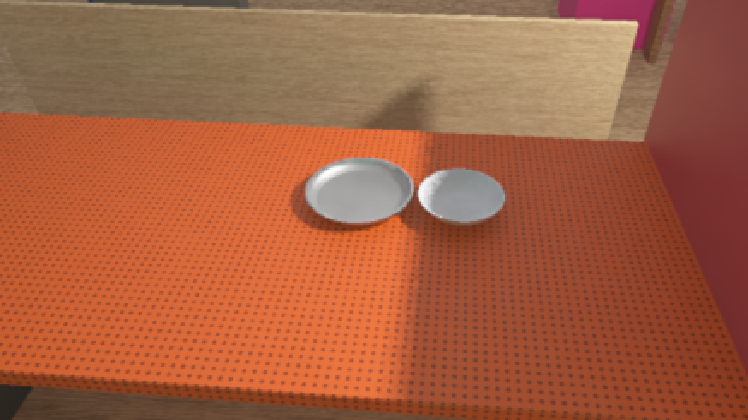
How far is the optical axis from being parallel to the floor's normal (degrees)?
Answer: ~51°.
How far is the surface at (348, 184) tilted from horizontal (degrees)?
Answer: ~0°.
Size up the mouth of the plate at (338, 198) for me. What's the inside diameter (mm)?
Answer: ~173mm.
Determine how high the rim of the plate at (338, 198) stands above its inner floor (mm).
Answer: ~17mm.
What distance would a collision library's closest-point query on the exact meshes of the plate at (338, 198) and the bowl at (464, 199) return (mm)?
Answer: ~15mm.
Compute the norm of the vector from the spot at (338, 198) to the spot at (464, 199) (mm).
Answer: ~213mm.
